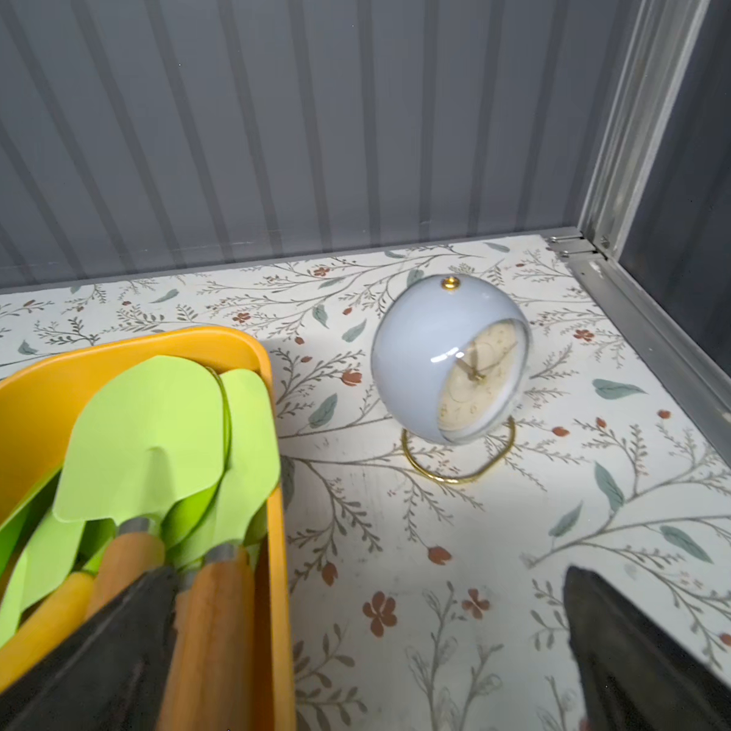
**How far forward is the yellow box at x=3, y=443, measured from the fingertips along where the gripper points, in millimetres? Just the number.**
118

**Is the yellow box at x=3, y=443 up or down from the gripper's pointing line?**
down

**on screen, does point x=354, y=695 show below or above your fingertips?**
below

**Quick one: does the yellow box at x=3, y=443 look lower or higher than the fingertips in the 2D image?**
higher

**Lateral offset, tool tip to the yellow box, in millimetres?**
left 205

